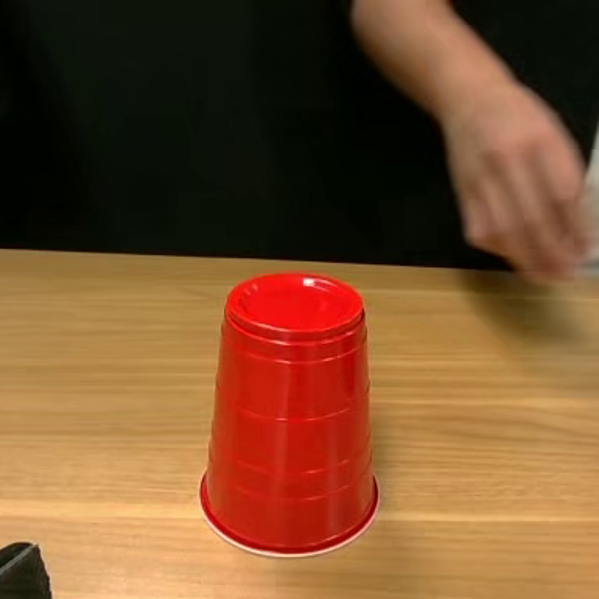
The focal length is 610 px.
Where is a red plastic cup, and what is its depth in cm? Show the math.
Position in the image: (288, 489)
Endpoints: (289, 274), (289, 554)
Apparent size = 554 - 274 = 280 px
Actual size ≈ 13.4 cm
Depth = focal length * actual size / apparent size = 610 * 13.4 / 280 = 29.2 cm
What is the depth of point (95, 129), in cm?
61.3
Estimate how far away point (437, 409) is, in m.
0.405
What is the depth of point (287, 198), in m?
0.660
